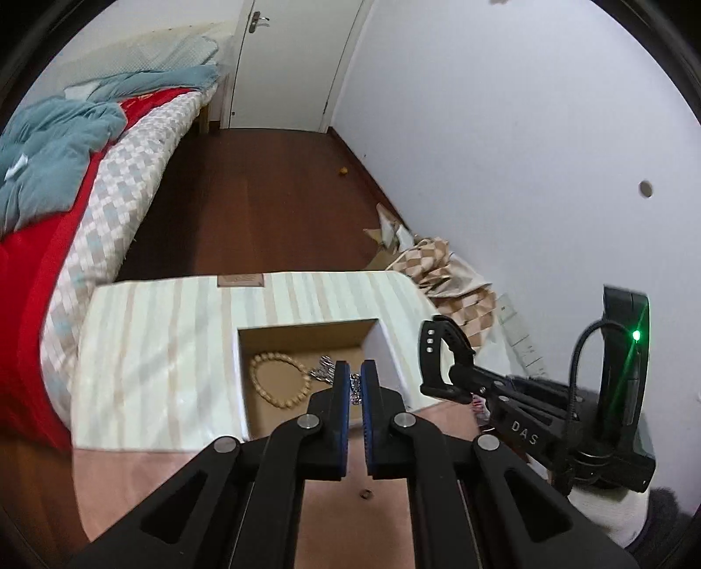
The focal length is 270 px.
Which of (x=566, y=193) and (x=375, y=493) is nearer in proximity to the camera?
(x=375, y=493)

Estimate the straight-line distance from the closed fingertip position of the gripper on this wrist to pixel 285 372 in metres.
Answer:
0.217

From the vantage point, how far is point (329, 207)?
134.5 cm

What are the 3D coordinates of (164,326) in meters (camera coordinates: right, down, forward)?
(-0.254, 0.040, 0.297)

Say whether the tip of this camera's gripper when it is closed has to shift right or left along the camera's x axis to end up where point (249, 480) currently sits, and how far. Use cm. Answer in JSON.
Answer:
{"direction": "left", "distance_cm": 2.9}

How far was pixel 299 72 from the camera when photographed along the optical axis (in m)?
1.478

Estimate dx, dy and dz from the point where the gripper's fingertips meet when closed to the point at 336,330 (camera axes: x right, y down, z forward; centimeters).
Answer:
(-2.0, 0.6, 19.6)

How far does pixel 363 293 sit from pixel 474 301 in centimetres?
52.4

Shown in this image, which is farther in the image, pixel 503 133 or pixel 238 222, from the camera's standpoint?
pixel 238 222

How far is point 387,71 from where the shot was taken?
1.179m

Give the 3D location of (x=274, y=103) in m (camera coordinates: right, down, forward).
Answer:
(-0.622, -1.534, 1.651)

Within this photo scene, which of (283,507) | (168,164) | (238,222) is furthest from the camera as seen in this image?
(168,164)

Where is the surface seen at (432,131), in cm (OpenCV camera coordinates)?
(35.8, -75.4, 101.1)

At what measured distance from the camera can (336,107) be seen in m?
1.851

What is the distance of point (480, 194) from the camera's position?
2.820 feet

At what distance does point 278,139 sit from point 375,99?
2.627 feet

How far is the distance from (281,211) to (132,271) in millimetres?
738

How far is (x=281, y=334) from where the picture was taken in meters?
0.297

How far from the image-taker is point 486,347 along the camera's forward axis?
812 millimetres

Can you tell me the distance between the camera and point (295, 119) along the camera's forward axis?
183.7 centimetres

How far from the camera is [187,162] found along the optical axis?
1.260m

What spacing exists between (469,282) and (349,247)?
0.579 metres

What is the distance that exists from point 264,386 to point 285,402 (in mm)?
34

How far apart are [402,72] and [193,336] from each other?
1577 millimetres

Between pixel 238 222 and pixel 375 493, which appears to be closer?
pixel 375 493

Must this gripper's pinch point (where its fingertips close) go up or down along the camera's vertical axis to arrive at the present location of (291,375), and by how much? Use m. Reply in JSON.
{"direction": "down", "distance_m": 0.064}

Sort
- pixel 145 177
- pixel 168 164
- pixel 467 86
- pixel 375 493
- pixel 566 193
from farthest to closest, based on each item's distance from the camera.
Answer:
pixel 168 164 → pixel 467 86 → pixel 566 193 → pixel 145 177 → pixel 375 493
